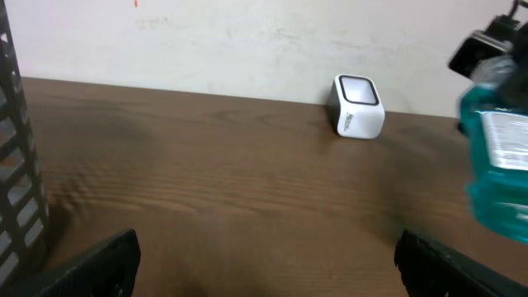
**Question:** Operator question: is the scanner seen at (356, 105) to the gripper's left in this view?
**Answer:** no

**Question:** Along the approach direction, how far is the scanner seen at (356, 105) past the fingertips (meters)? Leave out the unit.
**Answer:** 0.410

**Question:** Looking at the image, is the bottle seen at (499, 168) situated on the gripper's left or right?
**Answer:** right

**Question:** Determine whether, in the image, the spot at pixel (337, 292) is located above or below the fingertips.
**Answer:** below

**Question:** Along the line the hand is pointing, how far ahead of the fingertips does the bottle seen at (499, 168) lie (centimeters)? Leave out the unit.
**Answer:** 9.3

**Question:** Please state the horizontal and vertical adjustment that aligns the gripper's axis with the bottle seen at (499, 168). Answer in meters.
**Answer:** right: 0.167, down: 0.023

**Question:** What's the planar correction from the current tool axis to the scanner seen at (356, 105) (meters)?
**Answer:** right: 0.167, down: 0.073

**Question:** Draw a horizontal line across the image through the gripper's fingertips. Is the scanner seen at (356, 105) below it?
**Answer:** no

